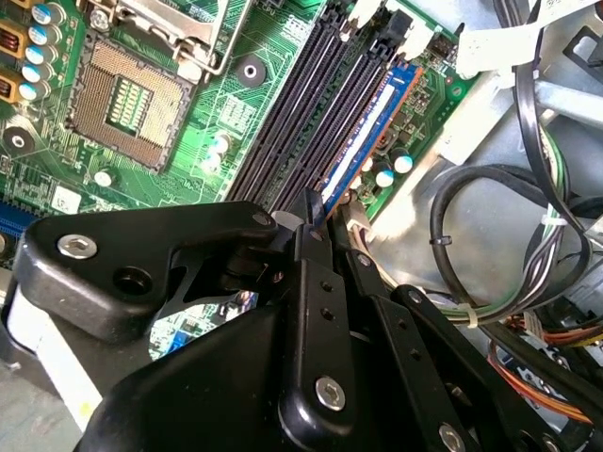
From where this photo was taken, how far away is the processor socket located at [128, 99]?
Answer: It's about 15.1 centimetres away.
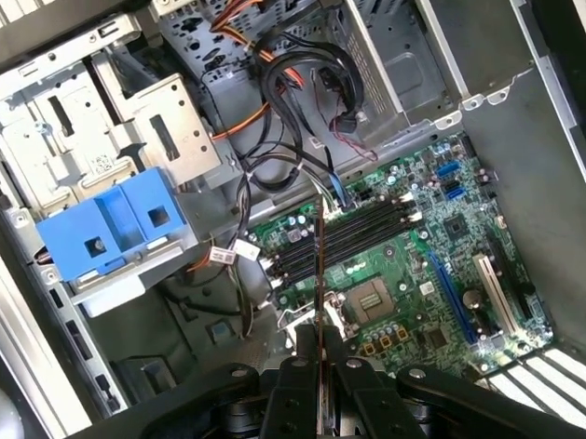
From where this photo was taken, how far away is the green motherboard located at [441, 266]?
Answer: It's about 36.5 centimetres away.
